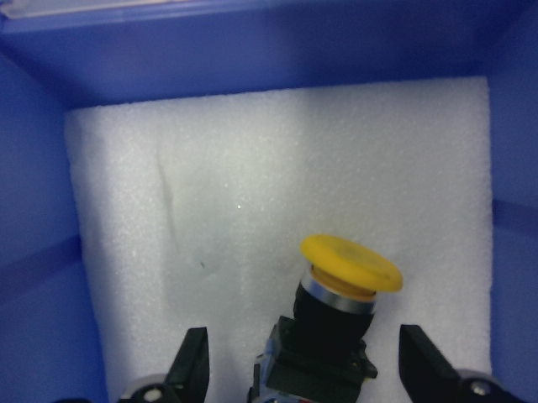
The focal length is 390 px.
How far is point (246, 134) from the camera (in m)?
0.158
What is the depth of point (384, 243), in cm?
16.2
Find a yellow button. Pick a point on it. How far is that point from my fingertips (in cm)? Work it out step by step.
Where the fingertips would meet: pixel (301, 342), depth ≈ 16.0 cm
Yellow button: pixel (348, 262), depth ≈ 13.0 cm
Forward = object depth - fingertip depth = 13.0 - 16.0 = -3.0 cm
Right of the fingertips ≈ 1.3 cm
Down from the fingertips ≈ -3.8 cm
Straight-line distance = √(forward² + right² + down²) = √((-3.0)² + 1.3² + (-3.8)²) = 5.0 cm
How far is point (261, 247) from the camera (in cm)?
16.1
